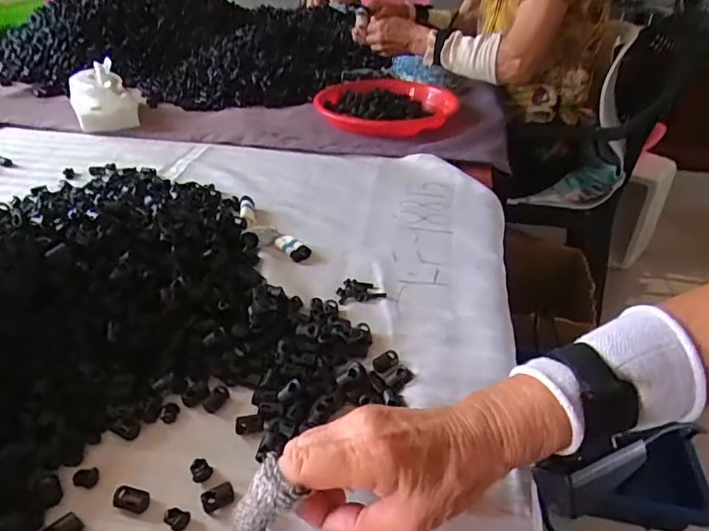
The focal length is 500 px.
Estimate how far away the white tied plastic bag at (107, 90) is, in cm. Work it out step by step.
Endpoints: (106, 57), (106, 132)
Real size ≈ 12.0 cm
Size in the image = 132 - 57 = 75 px
Depth = focal length * real size / size in the image = 500 * 12.0 / 75 = 80.0 cm
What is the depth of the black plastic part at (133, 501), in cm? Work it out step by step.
Endpoints: (113, 494), (149, 505)
Real size ≈ 2.3 cm
Size in the image = sqrt((149 - 113)^2 + (505 - 494)^2) = 38 px
Depth = focal length * real size / size in the image = 500 * 2.3 / 38 = 30.3 cm
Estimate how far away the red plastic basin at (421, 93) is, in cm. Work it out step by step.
Endpoints: (313, 106), (460, 106)
Real size ≈ 22.9 cm
Size in the image = 460 - 313 = 147 px
Depth = focal length * real size / size in the image = 500 * 22.9 / 147 = 77.9 cm
